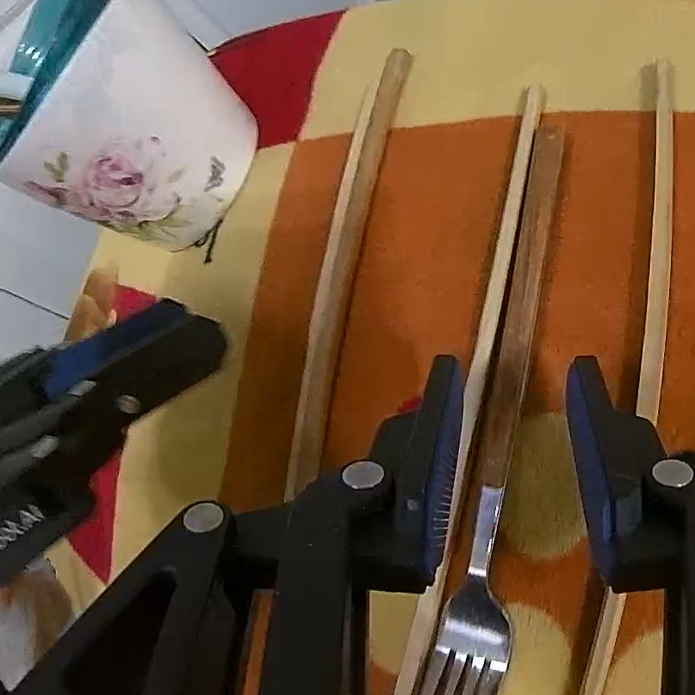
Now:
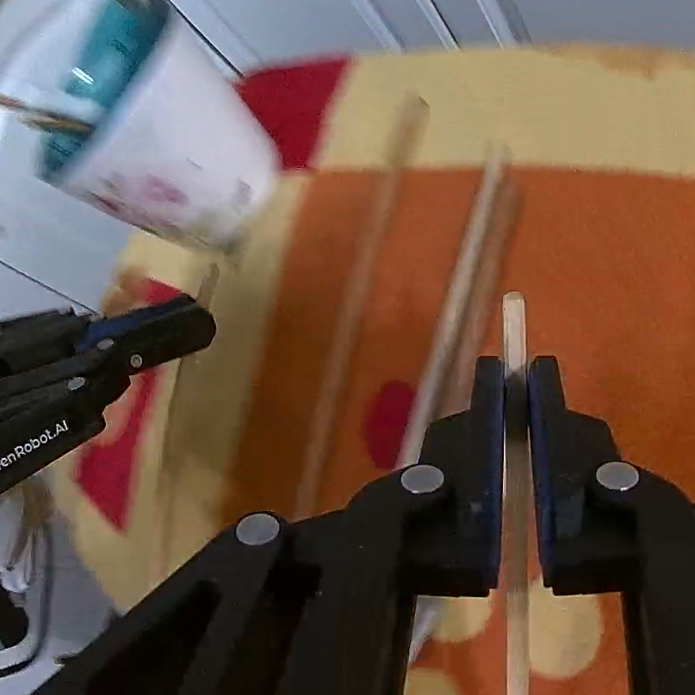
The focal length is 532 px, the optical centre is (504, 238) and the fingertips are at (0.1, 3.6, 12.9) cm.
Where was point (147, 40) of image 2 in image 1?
out of view
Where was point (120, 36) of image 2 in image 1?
[70, 1]
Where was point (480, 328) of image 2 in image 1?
[536, 318]
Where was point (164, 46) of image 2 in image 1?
[115, 1]
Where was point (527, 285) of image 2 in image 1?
[592, 259]
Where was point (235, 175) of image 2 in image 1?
[207, 152]
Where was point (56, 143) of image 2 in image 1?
out of view
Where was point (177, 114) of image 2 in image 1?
[132, 80]
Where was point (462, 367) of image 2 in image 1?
[513, 359]
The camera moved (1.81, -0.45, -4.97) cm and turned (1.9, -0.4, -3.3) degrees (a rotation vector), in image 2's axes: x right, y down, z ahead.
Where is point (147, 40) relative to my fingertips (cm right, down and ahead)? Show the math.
Same point in image 1: out of view, so can't triangulate
Depth ~ 19.5 cm
Right of the camera ~ -16.7 cm
Down from the camera ~ -9.3 cm
From the fingertips = (right, down, depth) - fingertips = (-16.7, -9.3, 19.5) - (0.1, 3.6, 12.9) = (-16.8, -12.9, 6.6) cm
Is that point where the fingertips would close? no
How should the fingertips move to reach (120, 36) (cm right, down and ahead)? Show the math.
Same point in image 1: (70, 1)
Lens distortion: too large to triangulate
Depth ~ 18.5 cm
Right of the camera ~ -17.8 cm
Down from the camera ~ -9.4 cm
From the fingertips = (right, down, depth) - fingertips = (-17.8, -9.4, 18.5) - (0.1, 3.6, 12.9) = (-17.9, -13.0, 5.6) cm
Is that point where the fingertips would close? no
